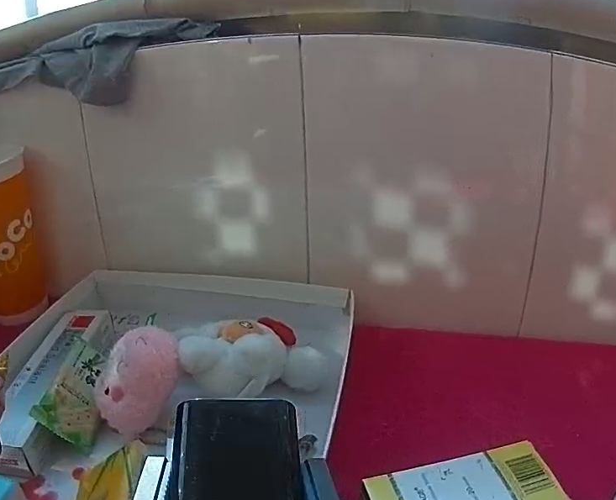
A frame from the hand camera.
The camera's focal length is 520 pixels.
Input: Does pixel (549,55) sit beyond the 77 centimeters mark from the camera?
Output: No
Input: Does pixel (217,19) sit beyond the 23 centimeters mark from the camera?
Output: Yes
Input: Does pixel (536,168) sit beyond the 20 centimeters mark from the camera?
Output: Yes
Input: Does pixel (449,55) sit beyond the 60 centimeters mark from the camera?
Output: No
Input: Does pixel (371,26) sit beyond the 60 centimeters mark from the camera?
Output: No
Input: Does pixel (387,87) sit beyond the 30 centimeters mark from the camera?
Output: Yes
